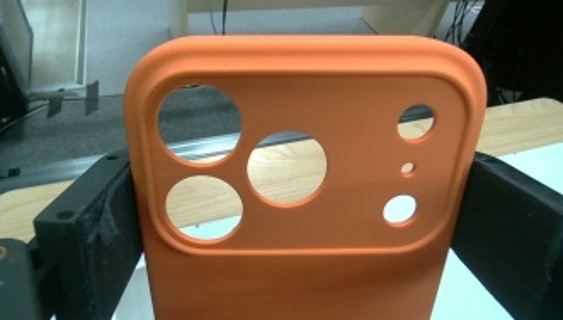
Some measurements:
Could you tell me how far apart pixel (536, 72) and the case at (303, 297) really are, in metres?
1.581 metres

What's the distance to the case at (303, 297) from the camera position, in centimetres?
9.4 centimetres

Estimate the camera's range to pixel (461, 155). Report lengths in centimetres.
8.4 centimetres

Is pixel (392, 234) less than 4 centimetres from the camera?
no

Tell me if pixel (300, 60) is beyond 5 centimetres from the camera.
yes

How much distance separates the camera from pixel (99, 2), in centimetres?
205.2 centimetres

